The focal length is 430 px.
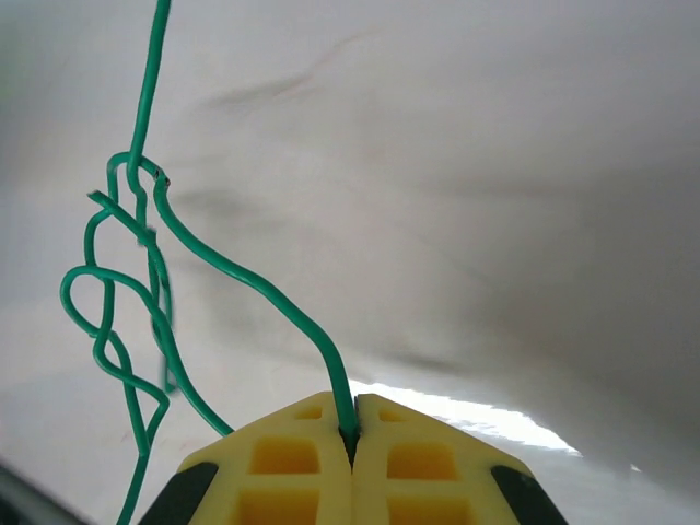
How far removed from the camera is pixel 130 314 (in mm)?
208

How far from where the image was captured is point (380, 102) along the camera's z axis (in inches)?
4.89

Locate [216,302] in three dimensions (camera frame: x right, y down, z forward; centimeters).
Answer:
(-5.3, 1.6, 17.2)

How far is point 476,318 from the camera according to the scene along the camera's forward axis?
115 millimetres

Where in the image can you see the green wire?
[269,290]

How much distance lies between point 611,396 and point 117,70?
0.740 feet

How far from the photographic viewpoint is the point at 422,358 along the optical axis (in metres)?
0.12

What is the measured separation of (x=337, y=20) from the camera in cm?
12.9

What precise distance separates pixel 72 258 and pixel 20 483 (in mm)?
197

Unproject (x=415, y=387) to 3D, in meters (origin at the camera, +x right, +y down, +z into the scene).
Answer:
(0.020, 0.037, 0.127)

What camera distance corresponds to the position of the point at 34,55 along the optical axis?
23.5 cm

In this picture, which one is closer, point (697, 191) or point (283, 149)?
point (697, 191)

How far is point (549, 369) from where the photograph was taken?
106 millimetres

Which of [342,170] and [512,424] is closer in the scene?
[512,424]

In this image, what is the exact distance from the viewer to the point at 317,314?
5.67 inches

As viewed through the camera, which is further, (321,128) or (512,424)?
(321,128)

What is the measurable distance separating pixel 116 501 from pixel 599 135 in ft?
0.92

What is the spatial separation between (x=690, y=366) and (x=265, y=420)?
8.9 centimetres
